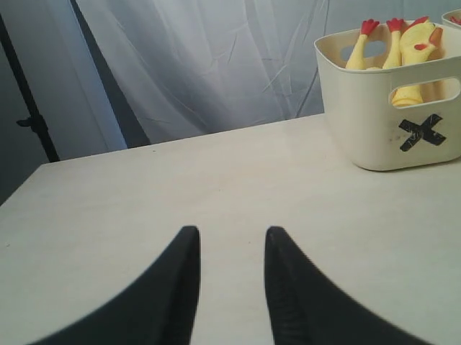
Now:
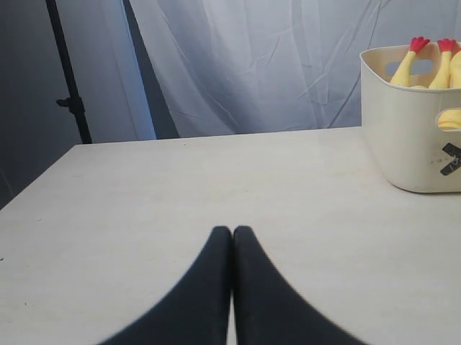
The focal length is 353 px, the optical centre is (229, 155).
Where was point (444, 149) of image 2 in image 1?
[400, 126]
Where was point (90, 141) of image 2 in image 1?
[57, 158]
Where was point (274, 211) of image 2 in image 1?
[246, 206]
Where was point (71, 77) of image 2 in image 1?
[29, 95]
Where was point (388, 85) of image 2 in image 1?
[341, 70]
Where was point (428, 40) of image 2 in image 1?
[378, 22]
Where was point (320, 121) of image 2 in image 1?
[287, 112]
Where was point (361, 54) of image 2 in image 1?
[315, 43]
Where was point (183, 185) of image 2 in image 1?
[154, 192]
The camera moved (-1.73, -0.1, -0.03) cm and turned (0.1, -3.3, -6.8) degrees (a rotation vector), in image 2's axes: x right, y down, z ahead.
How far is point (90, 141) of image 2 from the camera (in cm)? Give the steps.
Match in image 1: (57, 158)
Lens distortion: small
With the camera's turn undone = (57, 158) rotated by (-0.1, 3.3, 6.8) degrees = (82, 140)
Disparity in x = 82 − 90 = -8 px, too small to triangulate
Estimated depth ≈ 87.6 cm
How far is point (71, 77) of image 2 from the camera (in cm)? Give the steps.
Match in image 1: (29, 95)
Lens distortion: small
With the camera's turn undone = (29, 95) rotated by (-0.1, 3.3, 6.8) degrees = (63, 76)
Disparity in x = 63 − 71 = -8 px, too small to triangulate
Estimated depth ≈ 80.2 cm
